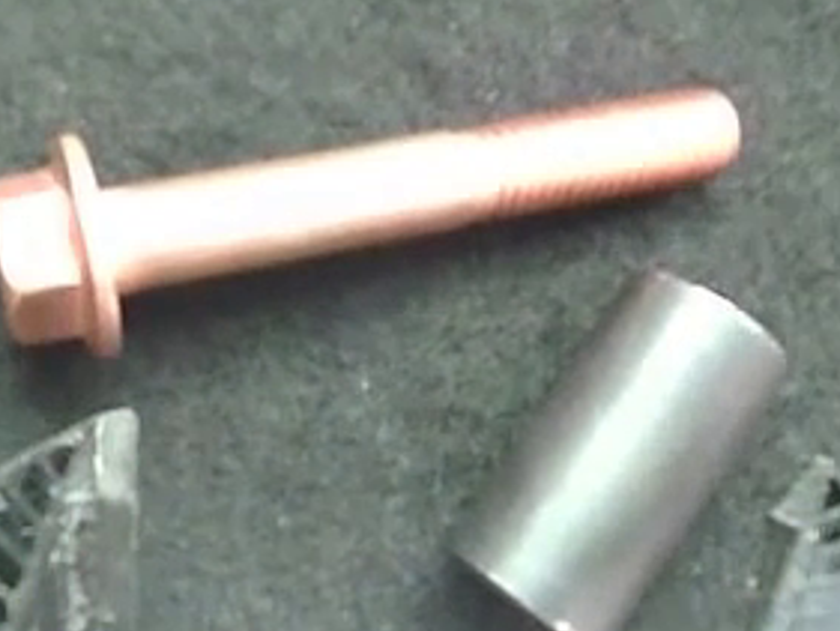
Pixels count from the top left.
Along whichever side is longest, how long is the grey sleeve? [millimeters]
Answer: 39
Before I do anything, I need to know how wide the grey sleeve is. [millimeters]
Answer: 19
Depth to the copper bolt, please. [millimeters]
Answer: 147
How far away from the viewer does the grey sleeve sit? [millimeters]
Answer: 137
What's the spatial distance between the copper bolt at [351, 207] and the grey sleeve at [620, 459]? [millimeters]
Answer: 39
